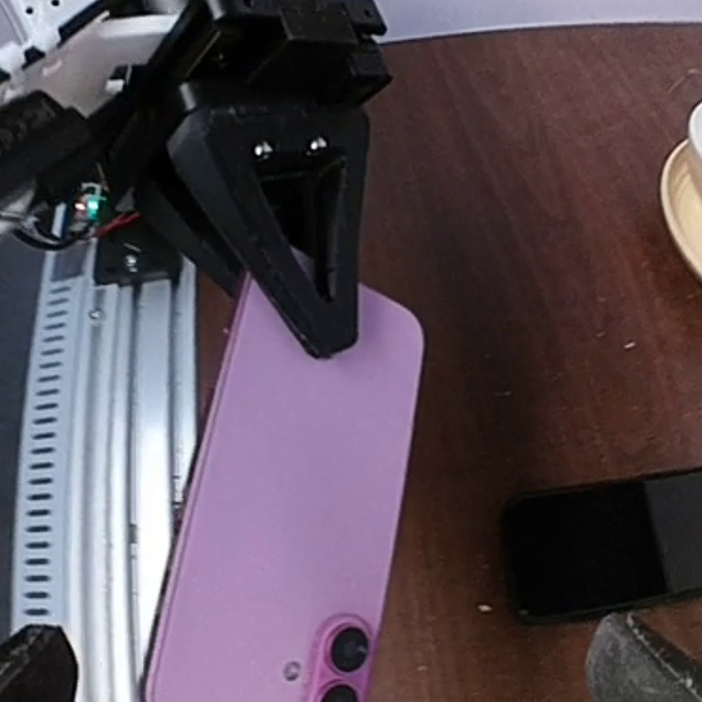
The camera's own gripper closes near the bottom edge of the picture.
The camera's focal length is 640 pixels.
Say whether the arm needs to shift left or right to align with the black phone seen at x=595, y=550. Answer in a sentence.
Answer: To line up with the black phone seen at x=595, y=550, the gripper must shift right.
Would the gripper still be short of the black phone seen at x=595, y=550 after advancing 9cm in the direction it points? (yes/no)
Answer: Yes.
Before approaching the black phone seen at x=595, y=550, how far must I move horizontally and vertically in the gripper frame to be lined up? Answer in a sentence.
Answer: The alignment correction needed for the black phone seen at x=595, y=550 in gripper coordinates is 15.0cm to the right and 15.4cm down.
